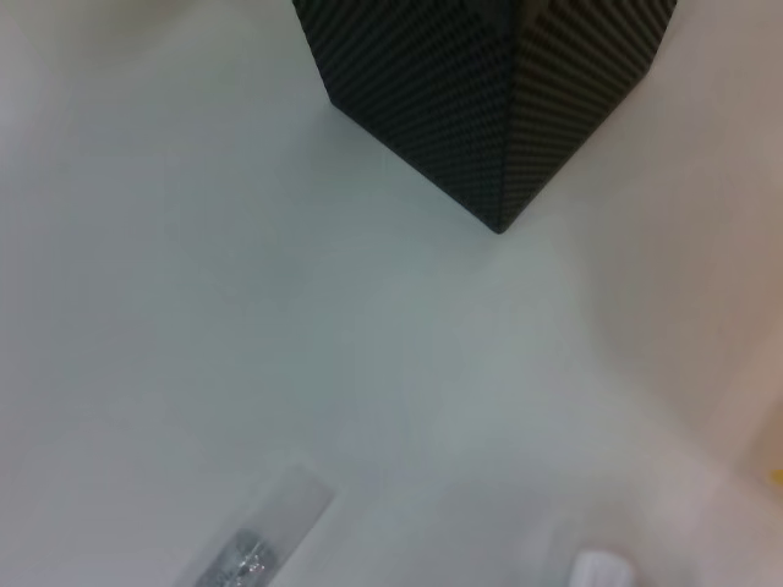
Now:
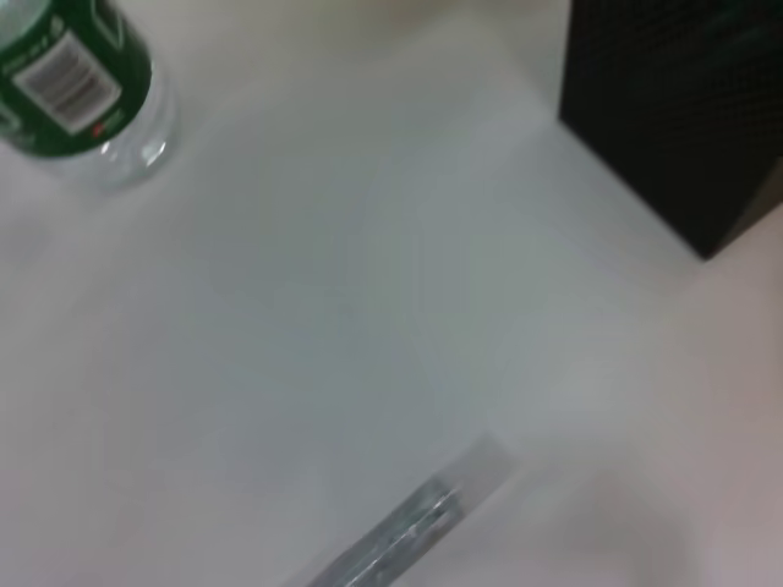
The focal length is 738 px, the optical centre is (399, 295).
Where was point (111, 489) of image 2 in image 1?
out of view
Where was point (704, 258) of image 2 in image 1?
[497, 230]
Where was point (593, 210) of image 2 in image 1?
[383, 196]
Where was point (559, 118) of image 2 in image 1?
[332, 103]
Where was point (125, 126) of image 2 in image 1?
out of view
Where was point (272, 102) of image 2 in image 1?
[18, 133]
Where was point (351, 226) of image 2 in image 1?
[125, 259]
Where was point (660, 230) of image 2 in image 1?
[453, 206]
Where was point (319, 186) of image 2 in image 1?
[83, 219]
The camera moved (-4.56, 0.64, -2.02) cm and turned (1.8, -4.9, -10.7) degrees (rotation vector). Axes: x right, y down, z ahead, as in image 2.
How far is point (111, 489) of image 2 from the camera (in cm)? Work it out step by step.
In image 1: out of view, so can't triangulate
Depth ≈ 24.0 cm
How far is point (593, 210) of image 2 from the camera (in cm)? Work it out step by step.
In image 1: (383, 196)
Lens distortion: small
Corrected for the turn = (383, 196) rotated by (-1.8, 4.9, 10.7) degrees = (462, 224)
Shift in x = 462 - 593 = -131 px
Pixels from centre = 462 - 399 = 63 px
Depth = (focal length × move right - pixels from centre × move ahead) / shift = (738 × (-4.56) - 63 × (-2.02)) / (-131) = (-3365.28 - (-127.26)) / (-131) = -3238.02 / (-131) = 24.7 cm
